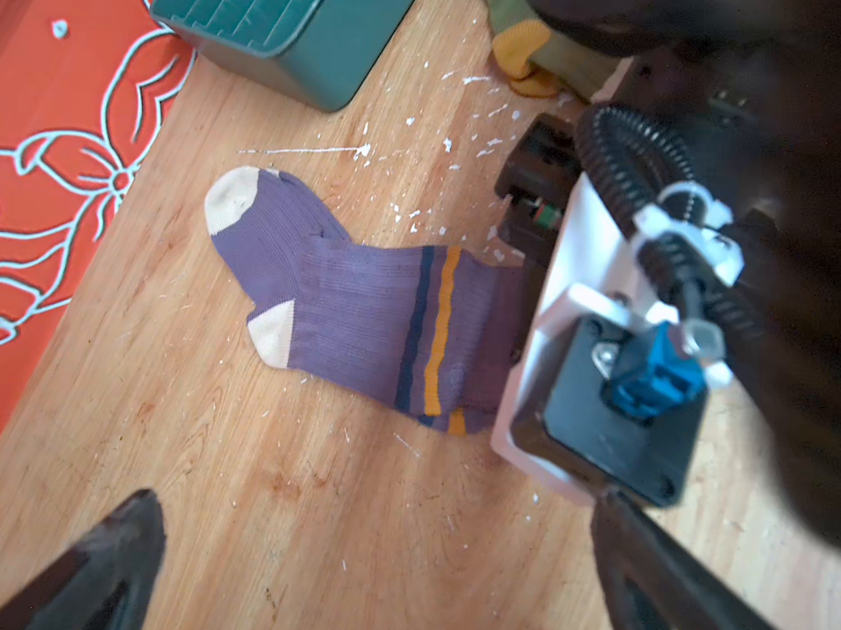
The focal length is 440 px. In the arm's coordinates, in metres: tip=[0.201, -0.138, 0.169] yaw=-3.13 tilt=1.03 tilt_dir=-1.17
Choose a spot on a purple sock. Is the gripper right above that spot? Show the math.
Purple sock: pixel (346, 302)
Going straight down, the gripper lands at: (540, 497)
Gap right in the picture ~ -0.110 m
Gap up in the picture ~ 0.115 m
Picture right, in the arm's axes = (cos(yaw), sin(yaw)) = (cos(-3.13), sin(-3.13)) = (-1.000, -0.012)
Picture up, in the arm's axes = (-sin(yaw), cos(yaw)) = (0.012, -1.000)
Move = gap right * picture right + gap up * picture up = -0.110 * (-1.000, -0.012) + 0.115 * (0.012, -1.000) = (0.111, -0.114) m
Goal = tip + move = (0.201, -0.138) + (0.111, -0.114) = (0.312, -0.252) m
Distance to move = sqrt(0.111**2 + (-0.114)**2) = 0.159 m
Lined up (within 0.02 m)? 0.159 >= 0.02, so no
